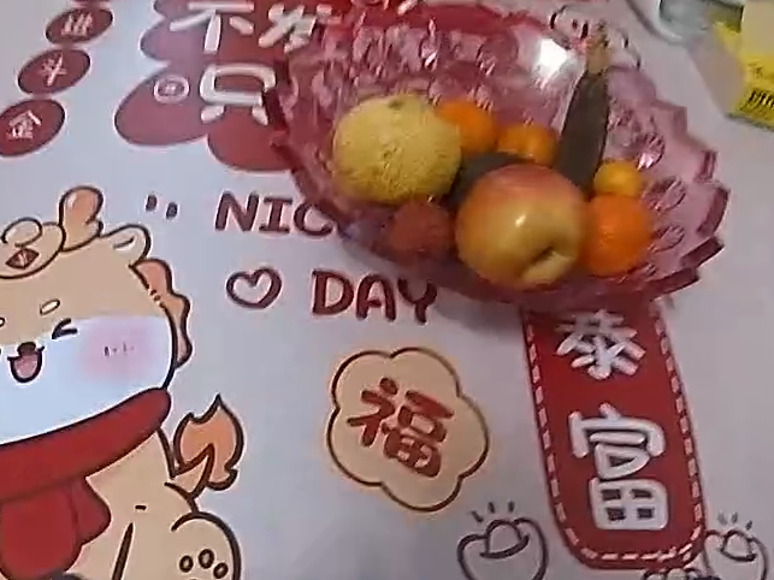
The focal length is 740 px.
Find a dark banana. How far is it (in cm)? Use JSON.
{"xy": [582, 124], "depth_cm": 43.5}
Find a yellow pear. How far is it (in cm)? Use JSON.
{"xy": [395, 148], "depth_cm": 35.4}
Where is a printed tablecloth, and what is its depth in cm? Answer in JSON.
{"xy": [19, 398], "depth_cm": 34.4}
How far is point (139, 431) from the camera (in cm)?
34.6
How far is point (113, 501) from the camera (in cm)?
32.5
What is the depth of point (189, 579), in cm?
31.2
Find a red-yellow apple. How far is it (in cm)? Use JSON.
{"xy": [521, 226], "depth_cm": 33.4}
